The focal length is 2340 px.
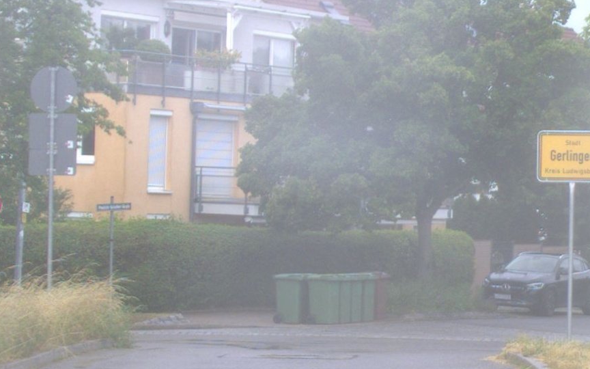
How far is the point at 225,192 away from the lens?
2485 inches

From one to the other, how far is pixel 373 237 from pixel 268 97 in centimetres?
806

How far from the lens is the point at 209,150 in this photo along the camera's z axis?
207 ft

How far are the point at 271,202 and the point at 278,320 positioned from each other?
1224cm

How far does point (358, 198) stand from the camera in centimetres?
5236

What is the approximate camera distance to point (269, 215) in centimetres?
6247

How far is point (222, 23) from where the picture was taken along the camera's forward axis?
68580 mm

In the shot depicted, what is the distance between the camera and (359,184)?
52.0m

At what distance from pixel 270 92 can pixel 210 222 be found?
10.7 meters

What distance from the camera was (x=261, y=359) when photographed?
25706 mm

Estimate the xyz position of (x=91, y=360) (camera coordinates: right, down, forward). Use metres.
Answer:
(-2.17, 1.87, 25.22)

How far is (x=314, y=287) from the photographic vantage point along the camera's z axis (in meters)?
50.4

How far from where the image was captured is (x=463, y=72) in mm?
51838

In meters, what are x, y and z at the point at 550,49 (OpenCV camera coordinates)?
(6.07, -3.20, 55.62)

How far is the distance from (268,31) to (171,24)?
439cm

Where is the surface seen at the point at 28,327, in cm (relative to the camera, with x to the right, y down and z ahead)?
(-248, 132, 2191)
